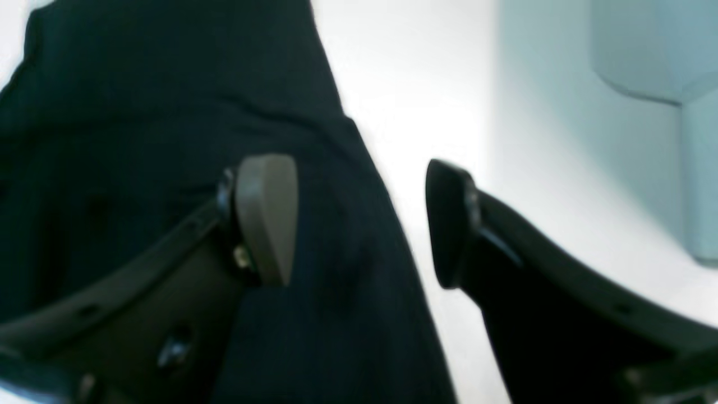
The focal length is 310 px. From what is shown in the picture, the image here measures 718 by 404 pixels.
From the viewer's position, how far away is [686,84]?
0.20 m

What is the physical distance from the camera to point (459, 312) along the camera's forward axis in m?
0.18

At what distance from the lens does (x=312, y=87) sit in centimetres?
19.8

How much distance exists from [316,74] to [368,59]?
3.7cm

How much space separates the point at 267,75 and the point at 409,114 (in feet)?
0.31

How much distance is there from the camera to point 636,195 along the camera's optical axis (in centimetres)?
18.9

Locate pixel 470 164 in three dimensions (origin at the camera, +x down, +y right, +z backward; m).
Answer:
(-0.024, 0.069, -0.193)

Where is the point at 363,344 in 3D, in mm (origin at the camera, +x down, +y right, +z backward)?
(73, 2, -159)

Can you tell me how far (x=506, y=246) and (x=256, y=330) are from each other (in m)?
0.15

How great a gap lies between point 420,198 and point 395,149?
0.04 metres

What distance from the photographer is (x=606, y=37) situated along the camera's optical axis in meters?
0.21

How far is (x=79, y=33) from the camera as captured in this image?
20.3 centimetres

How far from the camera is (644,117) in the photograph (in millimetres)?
198

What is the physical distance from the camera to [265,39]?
0.676 ft

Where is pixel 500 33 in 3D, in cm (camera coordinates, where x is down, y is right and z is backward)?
(-11.5, 9.5, -20.8)

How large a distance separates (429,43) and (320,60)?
0.07m

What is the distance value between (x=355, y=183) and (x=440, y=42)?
11.3cm

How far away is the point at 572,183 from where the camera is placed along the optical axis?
0.625ft
